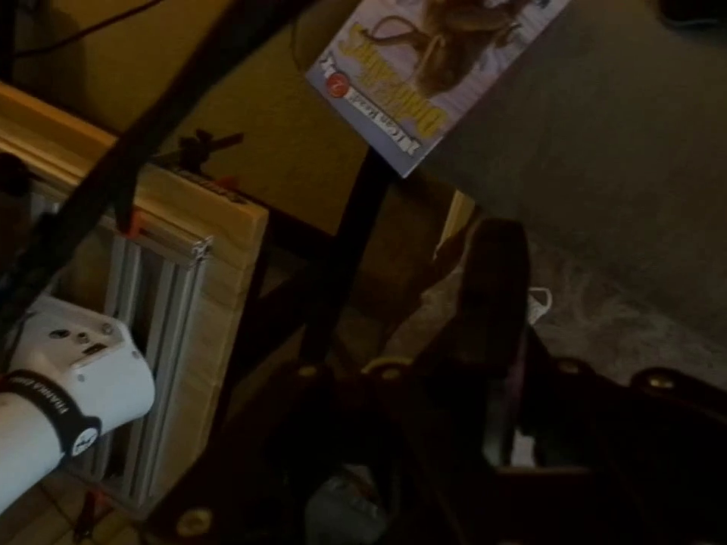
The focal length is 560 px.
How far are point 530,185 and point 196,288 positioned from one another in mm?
432

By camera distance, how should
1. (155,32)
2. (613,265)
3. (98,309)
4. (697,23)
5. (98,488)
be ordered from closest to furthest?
(697,23) → (613,265) → (98,309) → (98,488) → (155,32)

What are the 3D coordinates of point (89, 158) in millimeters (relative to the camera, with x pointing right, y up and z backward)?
(-346, 144, -717)

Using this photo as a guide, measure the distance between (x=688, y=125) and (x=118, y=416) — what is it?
28.59 inches

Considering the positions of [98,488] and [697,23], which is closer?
[697,23]

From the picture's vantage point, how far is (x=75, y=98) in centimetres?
158.3

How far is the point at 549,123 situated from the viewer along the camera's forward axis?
0.530 meters

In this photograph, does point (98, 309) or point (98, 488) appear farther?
point (98, 488)

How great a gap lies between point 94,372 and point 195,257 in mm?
193

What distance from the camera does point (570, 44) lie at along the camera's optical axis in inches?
19.86

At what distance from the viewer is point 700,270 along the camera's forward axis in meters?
0.520

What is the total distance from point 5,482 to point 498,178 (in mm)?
617

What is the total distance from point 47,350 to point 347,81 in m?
0.498

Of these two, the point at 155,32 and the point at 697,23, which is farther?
the point at 155,32

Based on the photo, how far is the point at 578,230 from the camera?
563 millimetres

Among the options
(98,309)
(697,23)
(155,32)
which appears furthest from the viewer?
(155,32)

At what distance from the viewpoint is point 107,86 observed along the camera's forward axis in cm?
153.1

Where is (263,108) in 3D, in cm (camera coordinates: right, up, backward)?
(-24.5, 40.4, -138.2)

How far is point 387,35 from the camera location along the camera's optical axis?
566mm

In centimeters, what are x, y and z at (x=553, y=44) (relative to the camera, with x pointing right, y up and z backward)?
(17.6, 21.1, -50.9)

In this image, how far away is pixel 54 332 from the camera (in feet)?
2.424

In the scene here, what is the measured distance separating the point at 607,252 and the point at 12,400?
2.221ft

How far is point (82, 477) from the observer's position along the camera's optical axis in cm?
89.9
